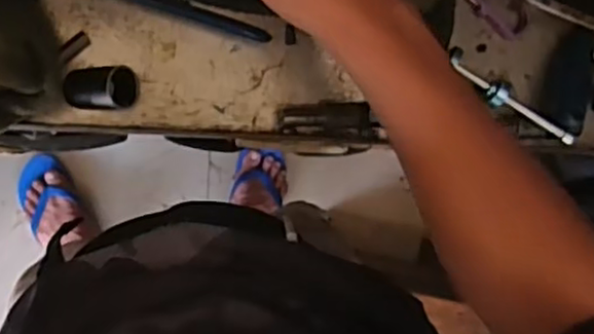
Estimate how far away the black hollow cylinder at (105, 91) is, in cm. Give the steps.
Opposite edges: (61, 88), (139, 88)
Physical span ≈ 5.7 cm
Apparent span = 139 − 61 = 78 px
Focal length ≈ 700 px
Depth = focal length × physical span / apparent span = 700 × 5.7 / 78 = 51.2 cm
